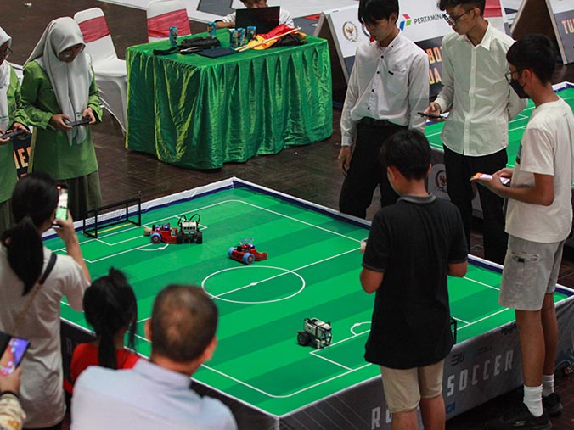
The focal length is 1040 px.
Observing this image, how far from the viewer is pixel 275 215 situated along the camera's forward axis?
702 centimetres

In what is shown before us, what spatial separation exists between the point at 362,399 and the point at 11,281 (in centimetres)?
179

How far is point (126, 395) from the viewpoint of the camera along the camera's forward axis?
264 cm

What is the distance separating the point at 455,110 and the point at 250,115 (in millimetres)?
3113

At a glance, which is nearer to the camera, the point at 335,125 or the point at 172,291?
the point at 172,291

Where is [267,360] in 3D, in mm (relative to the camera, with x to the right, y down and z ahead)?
(-99, 723, 5163)

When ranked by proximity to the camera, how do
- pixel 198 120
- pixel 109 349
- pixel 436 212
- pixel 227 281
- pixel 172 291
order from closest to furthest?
pixel 172 291
pixel 109 349
pixel 436 212
pixel 227 281
pixel 198 120

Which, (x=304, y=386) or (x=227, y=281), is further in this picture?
(x=227, y=281)

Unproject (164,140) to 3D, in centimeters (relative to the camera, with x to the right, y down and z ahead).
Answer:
(-108, -66, 909)

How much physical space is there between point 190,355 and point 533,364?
262 cm

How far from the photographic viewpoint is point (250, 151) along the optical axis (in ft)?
30.3

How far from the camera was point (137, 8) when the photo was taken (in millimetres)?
15649

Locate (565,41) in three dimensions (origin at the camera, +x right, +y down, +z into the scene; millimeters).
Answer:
(3340, -2075, 12521)

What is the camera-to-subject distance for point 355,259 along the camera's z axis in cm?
633

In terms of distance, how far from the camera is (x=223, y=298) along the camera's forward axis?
579 cm

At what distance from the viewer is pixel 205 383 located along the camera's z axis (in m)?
4.85

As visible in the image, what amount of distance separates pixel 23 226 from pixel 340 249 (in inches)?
119

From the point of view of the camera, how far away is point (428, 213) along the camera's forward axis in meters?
4.17

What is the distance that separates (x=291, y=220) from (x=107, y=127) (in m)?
3.79

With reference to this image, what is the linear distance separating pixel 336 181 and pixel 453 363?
3738mm

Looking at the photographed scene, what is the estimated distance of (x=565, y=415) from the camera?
17.5 ft

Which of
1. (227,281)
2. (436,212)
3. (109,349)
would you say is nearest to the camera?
(109,349)

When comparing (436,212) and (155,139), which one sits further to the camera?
(155,139)
